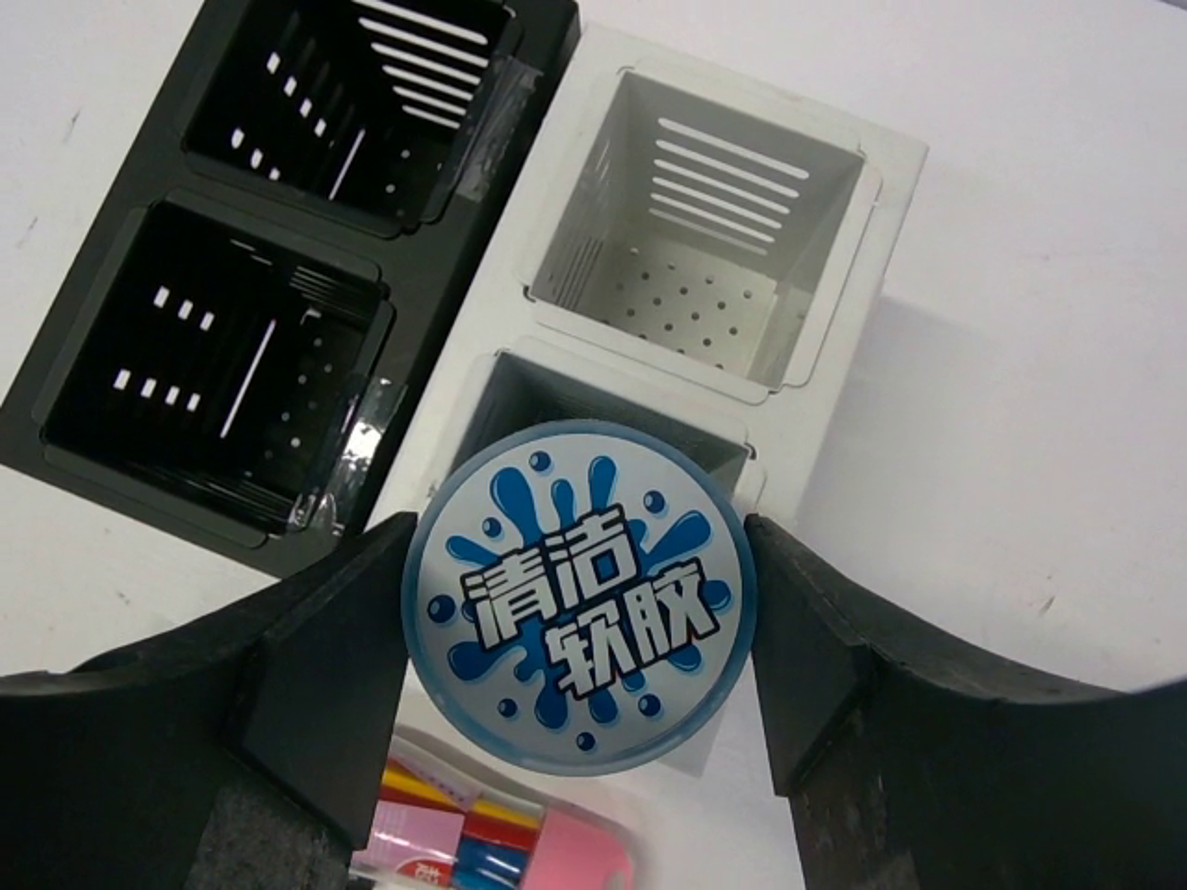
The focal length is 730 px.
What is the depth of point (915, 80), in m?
0.35
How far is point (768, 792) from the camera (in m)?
0.30
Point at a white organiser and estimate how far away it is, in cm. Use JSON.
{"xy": [677, 282], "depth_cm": 31.1}
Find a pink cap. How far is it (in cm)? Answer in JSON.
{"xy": [579, 853], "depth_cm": 27.1}
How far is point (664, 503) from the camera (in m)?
0.13
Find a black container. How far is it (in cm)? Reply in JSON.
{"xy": [219, 381], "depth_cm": 27.5}
